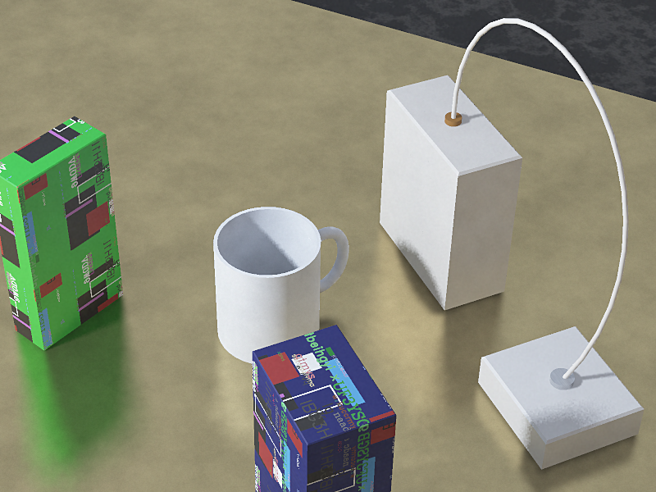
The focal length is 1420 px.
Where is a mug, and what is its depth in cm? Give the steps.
Pixel: (271, 298)
Endpoints: (238, 358), (295, 212)
Apparent size = sqrt((295 - 238)^2 + (358 - 212)^2) = 157 px
Real size: about 13.2 cm
Depth = focal length * real size / apparent size = 1420 * 13.2 / 157 = 119.4 cm
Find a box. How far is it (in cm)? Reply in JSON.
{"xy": [59, 231], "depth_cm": 114.5}
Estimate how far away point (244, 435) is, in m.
1.135
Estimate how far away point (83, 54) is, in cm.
153.4
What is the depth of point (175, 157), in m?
1.403
